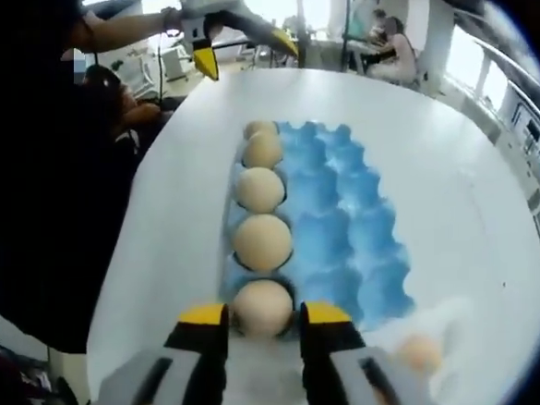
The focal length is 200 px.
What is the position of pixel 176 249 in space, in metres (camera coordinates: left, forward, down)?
(0.091, 0.170, 0.045)

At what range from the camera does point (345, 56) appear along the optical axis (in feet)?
4.35

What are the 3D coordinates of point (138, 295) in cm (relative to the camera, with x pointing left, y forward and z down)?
(12.6, 14.0, 8.8)

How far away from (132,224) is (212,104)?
28.7 cm

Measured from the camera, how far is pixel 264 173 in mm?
155

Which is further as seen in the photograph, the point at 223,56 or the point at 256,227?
the point at 223,56

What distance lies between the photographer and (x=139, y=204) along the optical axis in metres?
0.21

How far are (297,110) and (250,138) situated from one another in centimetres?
17.9

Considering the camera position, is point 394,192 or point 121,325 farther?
point 394,192

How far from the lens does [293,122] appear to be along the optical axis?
0.29 metres

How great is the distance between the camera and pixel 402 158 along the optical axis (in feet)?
0.80

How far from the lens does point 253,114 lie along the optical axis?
316 mm

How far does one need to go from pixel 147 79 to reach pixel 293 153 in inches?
122.17

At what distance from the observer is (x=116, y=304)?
13.1 centimetres

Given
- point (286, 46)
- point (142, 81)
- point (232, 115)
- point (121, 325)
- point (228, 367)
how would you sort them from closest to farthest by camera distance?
point (228, 367), point (121, 325), point (286, 46), point (232, 115), point (142, 81)

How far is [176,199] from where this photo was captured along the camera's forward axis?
0.681 feet

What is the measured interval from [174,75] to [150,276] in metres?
4.57
